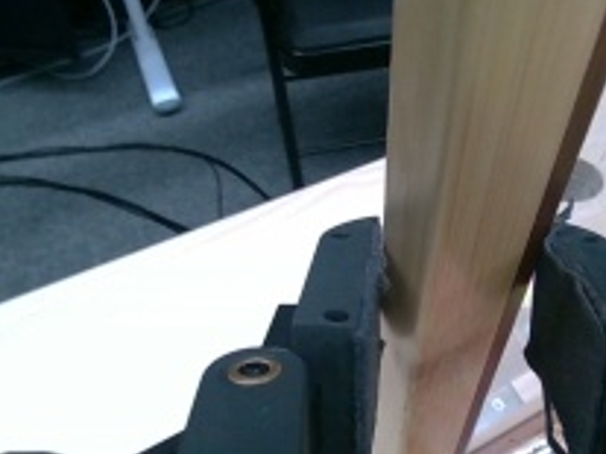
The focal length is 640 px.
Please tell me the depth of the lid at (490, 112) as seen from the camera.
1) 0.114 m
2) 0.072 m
2) 0.072 m
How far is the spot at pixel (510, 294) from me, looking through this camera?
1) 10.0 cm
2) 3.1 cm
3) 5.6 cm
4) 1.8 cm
1) 10.0 cm
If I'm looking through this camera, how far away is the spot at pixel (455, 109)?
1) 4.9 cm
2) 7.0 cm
2) 7.0 cm
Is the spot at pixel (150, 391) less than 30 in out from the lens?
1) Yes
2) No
1) Yes
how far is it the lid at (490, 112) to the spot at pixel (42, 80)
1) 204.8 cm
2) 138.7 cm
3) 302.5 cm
1) 204.8 cm
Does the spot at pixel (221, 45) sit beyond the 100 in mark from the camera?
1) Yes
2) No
2) No
